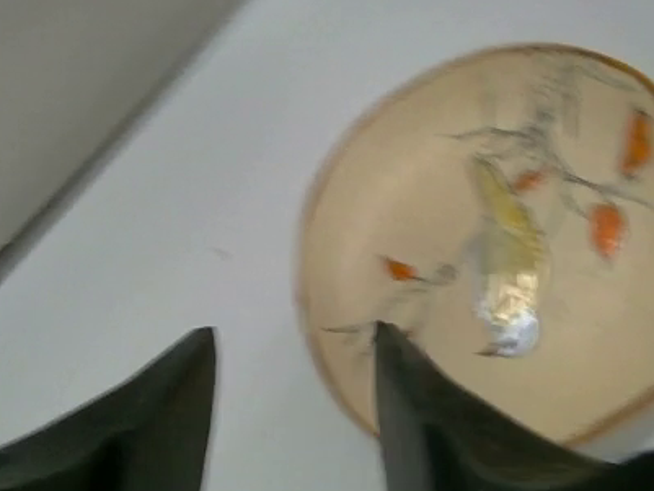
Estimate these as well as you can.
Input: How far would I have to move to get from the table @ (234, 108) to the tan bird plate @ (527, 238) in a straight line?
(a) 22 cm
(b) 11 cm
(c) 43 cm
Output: a
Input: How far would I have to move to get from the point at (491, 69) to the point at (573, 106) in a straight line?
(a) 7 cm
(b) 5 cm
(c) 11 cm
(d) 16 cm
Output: b
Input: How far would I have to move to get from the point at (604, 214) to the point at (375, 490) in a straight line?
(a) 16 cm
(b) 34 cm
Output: a
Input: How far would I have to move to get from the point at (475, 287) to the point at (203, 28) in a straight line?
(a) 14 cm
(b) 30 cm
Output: b
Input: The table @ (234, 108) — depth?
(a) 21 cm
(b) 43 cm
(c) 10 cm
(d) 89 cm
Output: b
